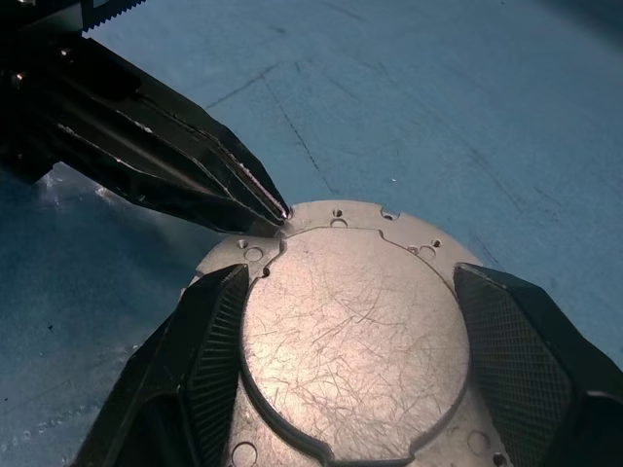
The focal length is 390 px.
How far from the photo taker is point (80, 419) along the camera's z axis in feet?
0.345

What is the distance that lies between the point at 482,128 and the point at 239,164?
0.539 feet

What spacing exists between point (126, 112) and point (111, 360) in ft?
0.238

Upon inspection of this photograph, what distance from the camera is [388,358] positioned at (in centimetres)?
8.9

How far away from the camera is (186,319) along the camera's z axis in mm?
76

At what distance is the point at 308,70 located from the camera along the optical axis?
8.98 inches

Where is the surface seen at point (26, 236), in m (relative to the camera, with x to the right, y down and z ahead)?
(-0.099, 0.001, 0.136)

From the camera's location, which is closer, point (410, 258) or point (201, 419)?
point (201, 419)

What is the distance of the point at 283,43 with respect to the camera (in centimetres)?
24.4

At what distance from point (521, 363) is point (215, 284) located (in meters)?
0.065

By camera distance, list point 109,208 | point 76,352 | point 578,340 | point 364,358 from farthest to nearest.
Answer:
point 109,208
point 76,352
point 364,358
point 578,340

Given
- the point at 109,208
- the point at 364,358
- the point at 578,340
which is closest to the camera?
the point at 578,340

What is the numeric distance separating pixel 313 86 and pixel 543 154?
0.132m

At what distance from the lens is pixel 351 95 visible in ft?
0.713

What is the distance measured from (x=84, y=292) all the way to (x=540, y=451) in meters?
0.130

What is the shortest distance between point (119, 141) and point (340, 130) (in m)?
0.123

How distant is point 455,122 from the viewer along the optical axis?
0.215 meters

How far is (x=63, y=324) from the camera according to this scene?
4.72 inches

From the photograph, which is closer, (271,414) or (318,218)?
(271,414)

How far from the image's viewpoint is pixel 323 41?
0.254 m

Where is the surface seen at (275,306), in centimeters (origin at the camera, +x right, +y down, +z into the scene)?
(-0.7, 1.8, 9.6)

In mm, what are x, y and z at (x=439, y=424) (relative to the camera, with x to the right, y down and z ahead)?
(28, 40, 81)

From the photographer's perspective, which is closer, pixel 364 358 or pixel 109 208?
pixel 364 358
